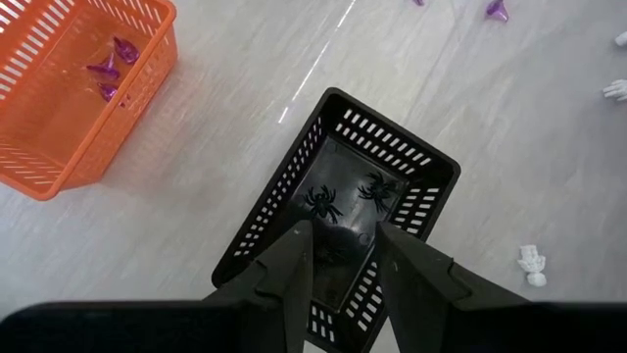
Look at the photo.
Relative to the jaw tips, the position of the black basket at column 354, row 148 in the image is higher.
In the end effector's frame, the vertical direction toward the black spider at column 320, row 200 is down.
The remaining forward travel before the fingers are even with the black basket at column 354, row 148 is 16.6 centimetres.
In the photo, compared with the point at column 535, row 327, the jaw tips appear higher.
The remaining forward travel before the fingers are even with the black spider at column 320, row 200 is 14.5 centimetres.
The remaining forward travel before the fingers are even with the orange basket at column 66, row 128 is 15.0 centimetres.
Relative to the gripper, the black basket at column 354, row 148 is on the right.
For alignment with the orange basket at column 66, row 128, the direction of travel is left.
